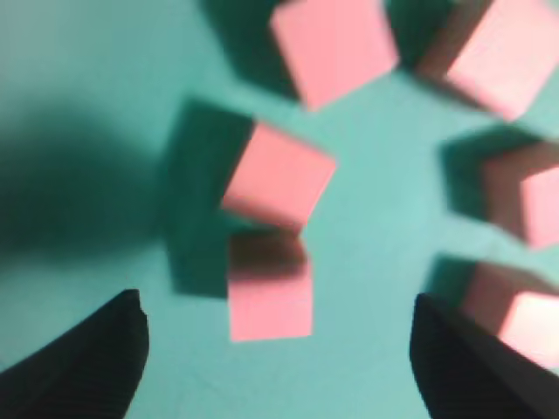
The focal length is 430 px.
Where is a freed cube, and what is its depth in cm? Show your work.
Position in the image: (282, 175)
Opposite edges: (259, 221), (298, 141)
Size in the image = √((298 - 259)² + (221 - 141)²) = 89 px
Physical size ≈ 3.0 cm
Depth = focal length · physical size / size in the image = 430 · 3.0 / 89 = 14.5 cm
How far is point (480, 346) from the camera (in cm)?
8.8
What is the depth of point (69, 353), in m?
0.083
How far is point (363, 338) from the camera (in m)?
0.197
